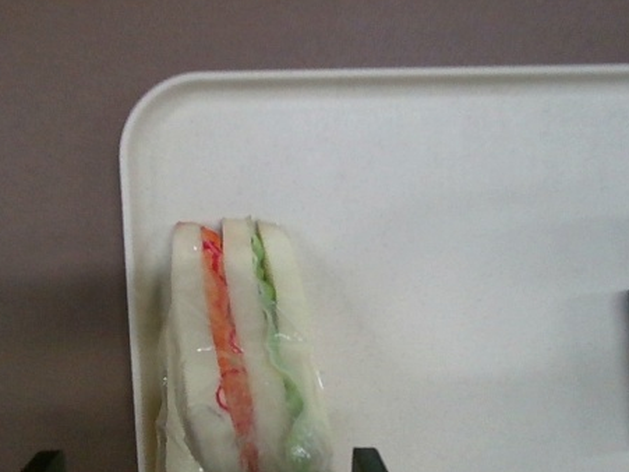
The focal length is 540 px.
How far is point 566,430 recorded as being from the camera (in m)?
0.257

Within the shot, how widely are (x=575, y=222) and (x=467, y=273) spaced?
0.055 meters

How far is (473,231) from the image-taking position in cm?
24.8

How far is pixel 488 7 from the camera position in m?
0.247

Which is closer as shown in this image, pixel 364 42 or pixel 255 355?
pixel 255 355

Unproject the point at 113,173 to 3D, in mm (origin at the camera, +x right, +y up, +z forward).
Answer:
(-88, 27, 233)

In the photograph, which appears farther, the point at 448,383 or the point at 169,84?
the point at 448,383

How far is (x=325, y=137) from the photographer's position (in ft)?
0.786

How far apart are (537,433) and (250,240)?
16.1cm

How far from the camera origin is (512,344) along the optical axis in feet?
0.828

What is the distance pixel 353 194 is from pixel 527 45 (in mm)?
103

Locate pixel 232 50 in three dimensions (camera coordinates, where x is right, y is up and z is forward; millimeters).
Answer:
(-36, 81, 236)

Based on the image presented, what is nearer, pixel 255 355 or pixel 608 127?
pixel 255 355

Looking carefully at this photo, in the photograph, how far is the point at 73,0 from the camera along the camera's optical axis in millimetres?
228

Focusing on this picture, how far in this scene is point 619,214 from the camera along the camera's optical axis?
0.838ft

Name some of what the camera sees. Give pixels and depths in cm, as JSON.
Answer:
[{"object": "sandwich", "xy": [243, 395], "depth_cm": 17.5}]

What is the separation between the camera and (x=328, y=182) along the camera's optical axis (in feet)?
0.789

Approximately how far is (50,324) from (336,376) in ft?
0.425
